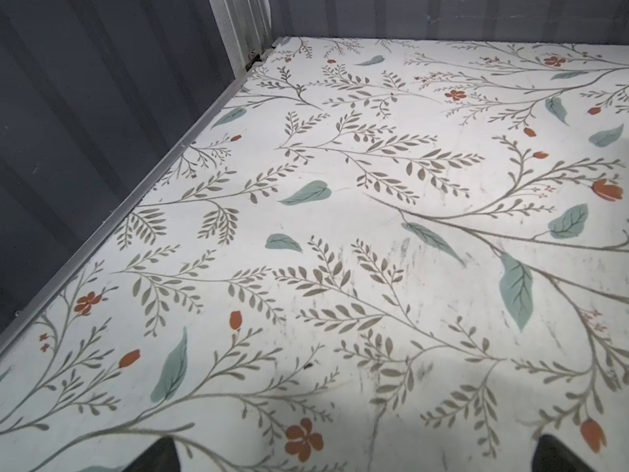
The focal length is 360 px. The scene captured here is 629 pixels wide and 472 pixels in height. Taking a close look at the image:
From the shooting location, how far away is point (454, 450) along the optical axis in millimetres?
123

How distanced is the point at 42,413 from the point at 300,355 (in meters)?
0.114

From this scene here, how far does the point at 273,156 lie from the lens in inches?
10.19

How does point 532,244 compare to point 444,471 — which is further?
point 532,244

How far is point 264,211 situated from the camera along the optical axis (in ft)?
0.735

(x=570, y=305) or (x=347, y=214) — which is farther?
(x=347, y=214)

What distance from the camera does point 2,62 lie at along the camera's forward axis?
0.250m

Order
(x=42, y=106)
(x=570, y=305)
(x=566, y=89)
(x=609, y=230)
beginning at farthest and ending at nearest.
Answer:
1. (x=42, y=106)
2. (x=566, y=89)
3. (x=609, y=230)
4. (x=570, y=305)

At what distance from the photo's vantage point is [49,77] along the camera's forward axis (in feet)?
0.901

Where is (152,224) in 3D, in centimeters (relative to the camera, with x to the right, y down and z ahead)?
(-9.9, -0.6, 23.4)

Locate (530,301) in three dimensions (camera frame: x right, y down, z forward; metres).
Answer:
(0.100, 0.028, 0.153)

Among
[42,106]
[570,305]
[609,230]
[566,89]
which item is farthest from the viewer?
[42,106]

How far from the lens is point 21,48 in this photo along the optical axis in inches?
10.15

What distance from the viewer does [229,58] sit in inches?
17.45

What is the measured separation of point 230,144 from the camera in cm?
27.7

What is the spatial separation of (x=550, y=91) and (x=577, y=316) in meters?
0.183

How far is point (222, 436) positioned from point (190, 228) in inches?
4.72

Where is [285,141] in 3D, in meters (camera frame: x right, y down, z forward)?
(-0.019, -0.064, 0.268)

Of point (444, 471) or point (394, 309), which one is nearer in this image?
point (444, 471)

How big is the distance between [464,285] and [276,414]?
101 mm

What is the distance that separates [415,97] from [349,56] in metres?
0.095

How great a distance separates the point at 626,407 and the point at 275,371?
0.457 feet

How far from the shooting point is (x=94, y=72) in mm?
301
